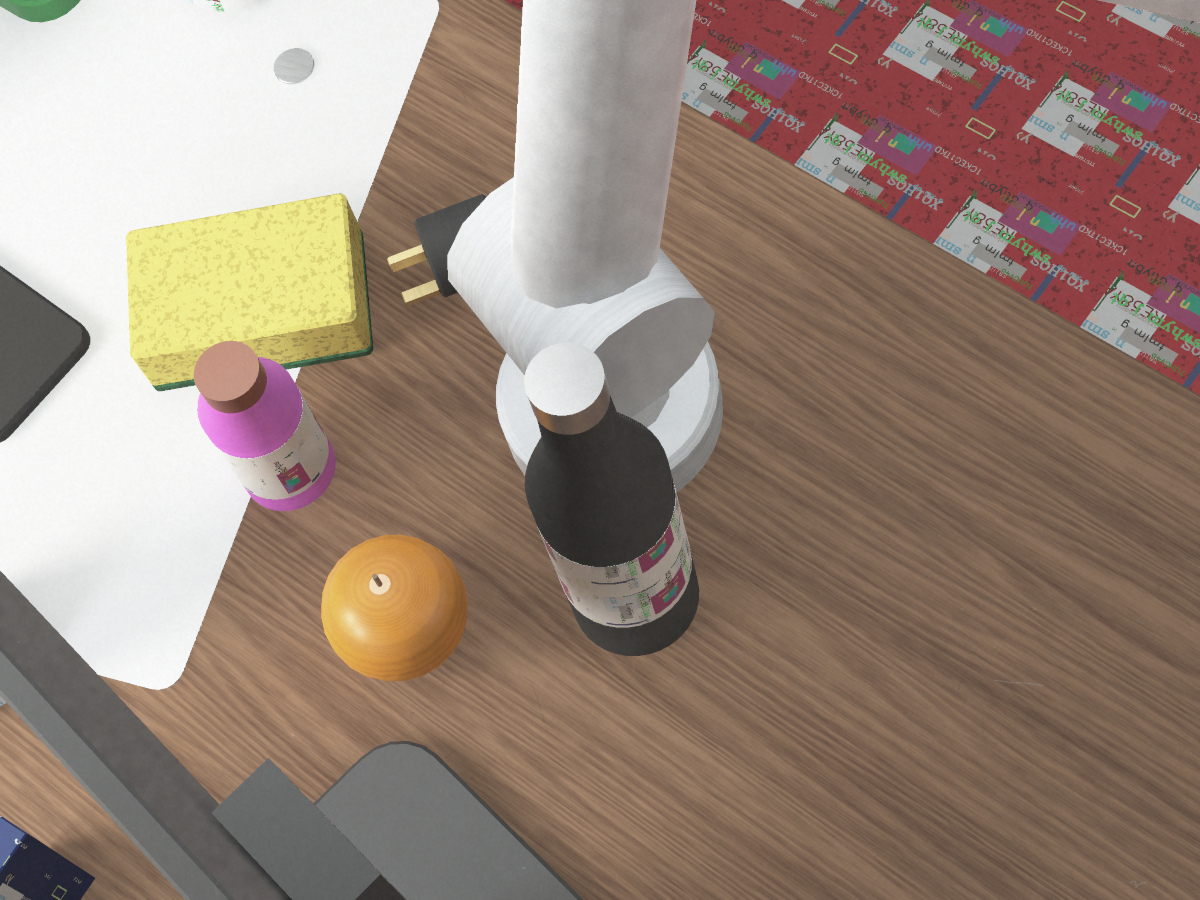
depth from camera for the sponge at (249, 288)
104.4cm
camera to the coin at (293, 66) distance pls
114.2cm
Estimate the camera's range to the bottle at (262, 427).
96.4cm
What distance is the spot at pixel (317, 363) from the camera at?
106.6cm
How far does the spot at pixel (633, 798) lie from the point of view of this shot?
95.6cm
